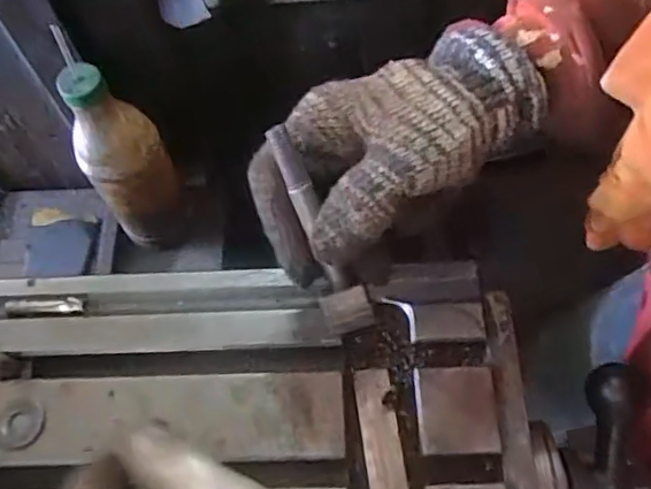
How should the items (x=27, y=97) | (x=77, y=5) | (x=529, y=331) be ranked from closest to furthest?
(x=77, y=5)
(x=27, y=97)
(x=529, y=331)

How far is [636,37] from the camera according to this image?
0.287m

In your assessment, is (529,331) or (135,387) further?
(529,331)

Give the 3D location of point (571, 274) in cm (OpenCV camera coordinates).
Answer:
(31.0, 3.8, 84.1)

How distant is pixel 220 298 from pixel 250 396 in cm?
6.6

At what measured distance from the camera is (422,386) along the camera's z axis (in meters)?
0.386

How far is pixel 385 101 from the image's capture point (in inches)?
12.68

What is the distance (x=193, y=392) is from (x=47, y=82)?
280 mm

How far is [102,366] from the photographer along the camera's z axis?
40.1 cm

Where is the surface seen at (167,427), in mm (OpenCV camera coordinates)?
(-92, 106, 385)

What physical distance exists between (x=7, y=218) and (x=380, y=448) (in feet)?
1.473

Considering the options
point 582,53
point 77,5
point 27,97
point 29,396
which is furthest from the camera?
point 27,97

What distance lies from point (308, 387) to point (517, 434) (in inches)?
4.74

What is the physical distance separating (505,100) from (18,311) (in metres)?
0.315

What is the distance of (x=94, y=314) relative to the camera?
41.4 cm

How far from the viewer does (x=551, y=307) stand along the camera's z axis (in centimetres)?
85.2

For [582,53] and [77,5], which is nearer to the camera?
[582,53]

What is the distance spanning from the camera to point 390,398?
0.408m

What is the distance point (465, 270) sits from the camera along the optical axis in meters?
0.413

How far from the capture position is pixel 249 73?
60.1 cm

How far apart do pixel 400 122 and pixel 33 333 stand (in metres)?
0.261

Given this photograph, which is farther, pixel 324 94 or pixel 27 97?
pixel 27 97

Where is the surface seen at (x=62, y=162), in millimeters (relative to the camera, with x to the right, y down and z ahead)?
(-247, -77, 619)
